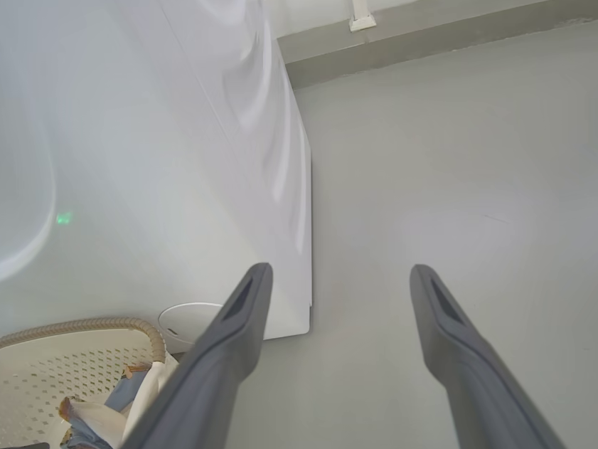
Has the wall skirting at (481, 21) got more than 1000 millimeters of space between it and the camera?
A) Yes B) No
B) No
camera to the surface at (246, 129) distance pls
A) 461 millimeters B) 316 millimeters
B) 316 millimeters
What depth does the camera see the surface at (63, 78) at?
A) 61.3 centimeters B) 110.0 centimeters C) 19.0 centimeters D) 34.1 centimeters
C) 19.0 centimeters
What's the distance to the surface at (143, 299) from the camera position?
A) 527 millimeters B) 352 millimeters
B) 352 millimeters
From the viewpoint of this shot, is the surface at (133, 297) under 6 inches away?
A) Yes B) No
B) No
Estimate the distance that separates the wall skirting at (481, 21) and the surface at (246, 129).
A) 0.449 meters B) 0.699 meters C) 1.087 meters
B) 0.699 meters
